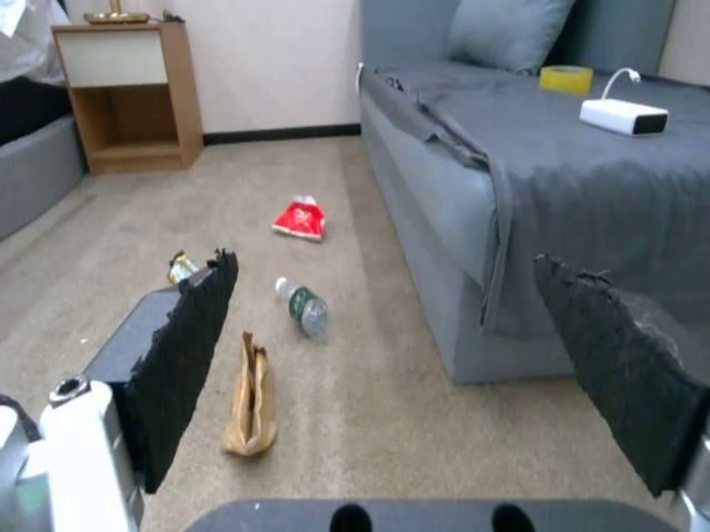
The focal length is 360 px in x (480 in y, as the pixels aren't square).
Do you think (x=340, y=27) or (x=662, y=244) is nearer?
(x=662, y=244)

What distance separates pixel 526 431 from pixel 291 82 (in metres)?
1.608

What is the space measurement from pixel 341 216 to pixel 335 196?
0.479 feet

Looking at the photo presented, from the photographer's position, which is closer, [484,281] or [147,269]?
[484,281]

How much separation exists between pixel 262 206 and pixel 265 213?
52mm

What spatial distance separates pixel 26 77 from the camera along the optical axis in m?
1.245

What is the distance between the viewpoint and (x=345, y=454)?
551 millimetres

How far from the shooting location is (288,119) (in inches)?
72.50

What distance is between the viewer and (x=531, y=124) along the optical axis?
2.081 feet

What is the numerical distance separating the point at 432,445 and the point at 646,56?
1.034 metres

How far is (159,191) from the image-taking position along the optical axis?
53.42 inches

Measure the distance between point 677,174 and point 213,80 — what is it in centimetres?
178.3

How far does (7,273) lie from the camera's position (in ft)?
3.083

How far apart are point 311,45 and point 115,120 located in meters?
0.951

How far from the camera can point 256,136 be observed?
1.849 meters

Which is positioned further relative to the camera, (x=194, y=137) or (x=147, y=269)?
(x=194, y=137)

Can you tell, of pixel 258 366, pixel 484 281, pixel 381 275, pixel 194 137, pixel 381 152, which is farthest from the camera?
pixel 194 137

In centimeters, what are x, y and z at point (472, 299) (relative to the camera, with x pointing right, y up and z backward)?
(18.3, -4.0, -56.8)

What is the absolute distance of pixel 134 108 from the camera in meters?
1.675

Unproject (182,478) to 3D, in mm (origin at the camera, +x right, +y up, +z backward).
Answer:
(-254, -234, -525)

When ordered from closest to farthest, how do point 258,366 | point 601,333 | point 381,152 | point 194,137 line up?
point 601,333, point 258,366, point 381,152, point 194,137

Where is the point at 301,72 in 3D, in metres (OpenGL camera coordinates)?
(-0.269, 0.715, -1.773)

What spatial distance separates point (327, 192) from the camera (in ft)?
4.376
